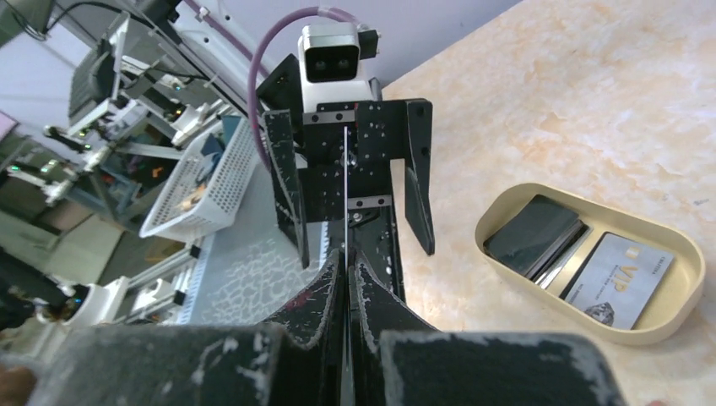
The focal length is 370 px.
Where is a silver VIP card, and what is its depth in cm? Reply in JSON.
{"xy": [622, 272], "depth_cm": 32.6}
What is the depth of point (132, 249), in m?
3.654
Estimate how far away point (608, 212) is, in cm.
34.1
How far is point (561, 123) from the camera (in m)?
0.469
